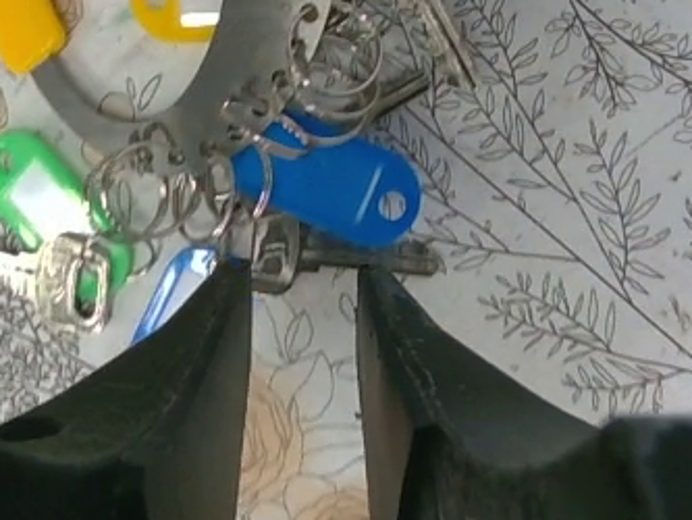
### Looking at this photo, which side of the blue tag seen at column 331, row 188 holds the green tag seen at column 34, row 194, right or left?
left

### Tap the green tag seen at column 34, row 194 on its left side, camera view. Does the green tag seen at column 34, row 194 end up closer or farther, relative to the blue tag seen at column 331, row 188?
closer

